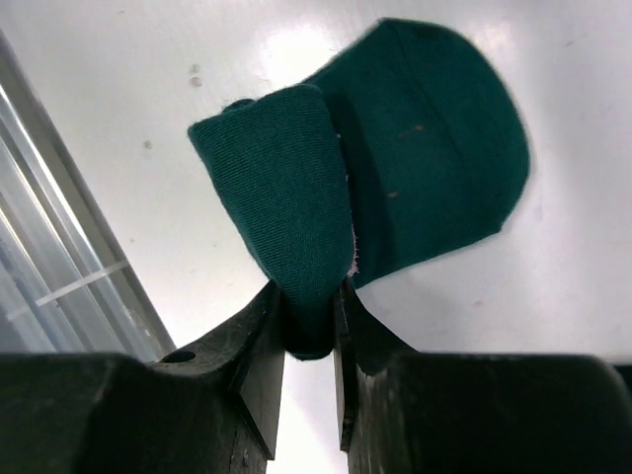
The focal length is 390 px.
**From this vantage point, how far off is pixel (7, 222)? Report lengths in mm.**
215 mm.

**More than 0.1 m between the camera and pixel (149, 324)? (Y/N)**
Y.

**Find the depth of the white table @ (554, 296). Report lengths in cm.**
14.9 cm.

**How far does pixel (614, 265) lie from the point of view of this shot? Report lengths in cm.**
14.0 cm.

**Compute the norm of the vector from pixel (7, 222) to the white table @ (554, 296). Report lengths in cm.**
27.6 cm.

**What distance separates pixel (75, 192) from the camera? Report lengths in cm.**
19.8 cm.

